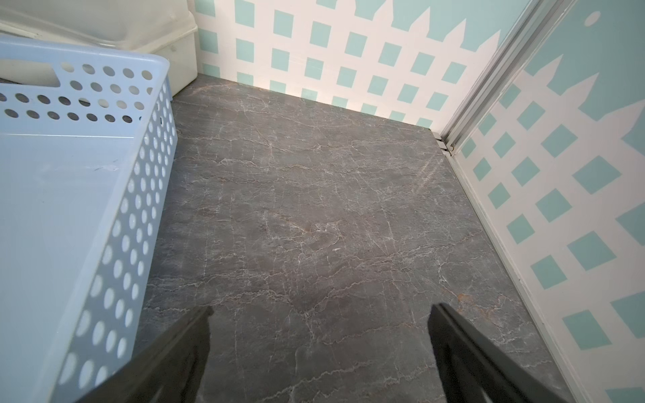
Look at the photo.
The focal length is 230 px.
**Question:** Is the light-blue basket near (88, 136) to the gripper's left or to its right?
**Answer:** Left

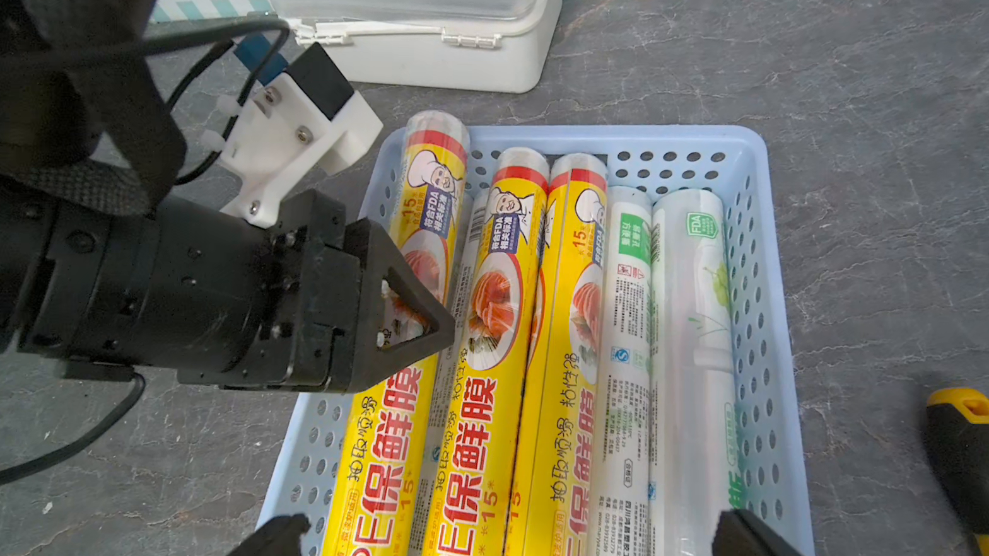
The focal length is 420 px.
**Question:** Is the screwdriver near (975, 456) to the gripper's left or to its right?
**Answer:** Right

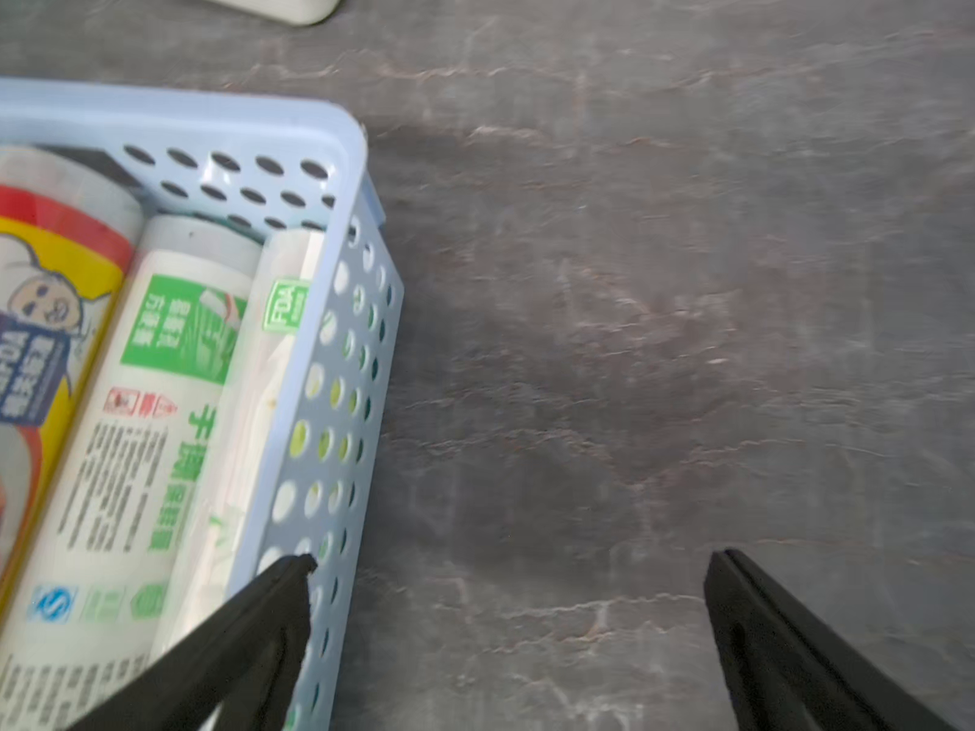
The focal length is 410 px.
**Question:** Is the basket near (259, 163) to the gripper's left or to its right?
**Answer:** Left

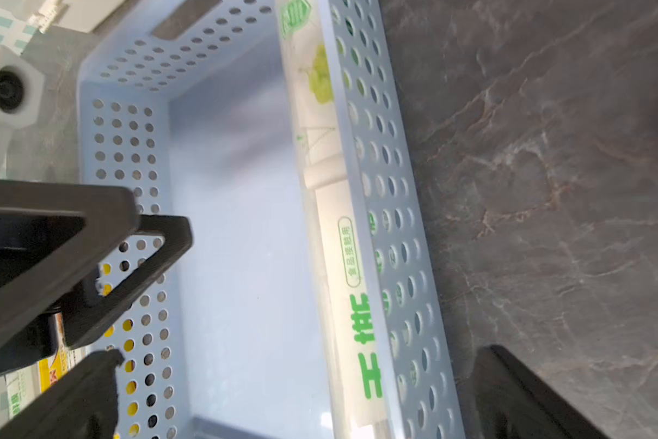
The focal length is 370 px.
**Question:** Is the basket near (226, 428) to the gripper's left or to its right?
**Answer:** Left

